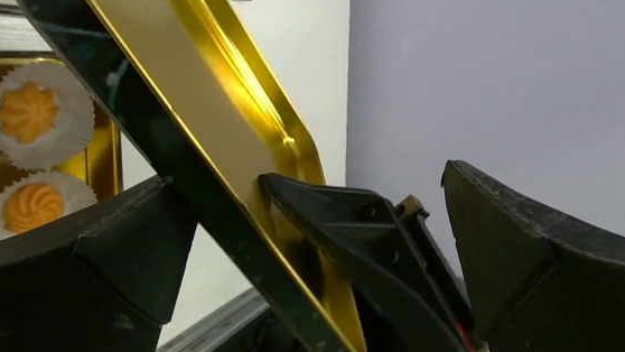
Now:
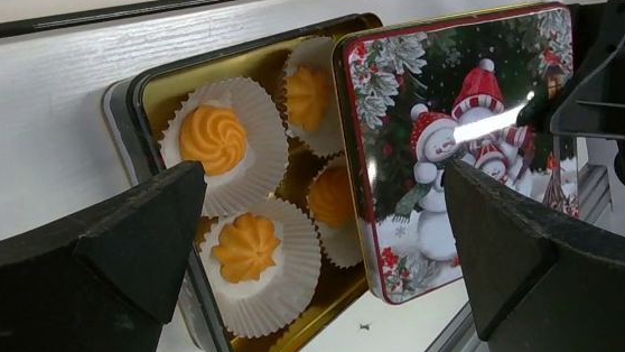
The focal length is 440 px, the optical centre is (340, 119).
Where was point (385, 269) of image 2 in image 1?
hidden
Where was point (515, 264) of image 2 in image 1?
on the gripper
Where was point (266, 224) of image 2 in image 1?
out of view
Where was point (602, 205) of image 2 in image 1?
hidden
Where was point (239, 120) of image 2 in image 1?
out of view
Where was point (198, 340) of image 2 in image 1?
out of view
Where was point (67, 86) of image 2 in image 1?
out of view
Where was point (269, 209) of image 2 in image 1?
out of view
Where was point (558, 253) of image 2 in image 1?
on the gripper
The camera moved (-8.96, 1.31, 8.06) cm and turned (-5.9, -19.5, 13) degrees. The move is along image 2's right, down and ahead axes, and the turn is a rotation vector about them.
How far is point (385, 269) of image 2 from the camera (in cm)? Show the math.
Match in image 1: hidden, so can't triangulate
Depth: about 26.1 cm
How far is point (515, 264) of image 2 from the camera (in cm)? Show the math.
Match in image 1: it moves with the camera, so can't triangulate
Depth: about 8.9 cm
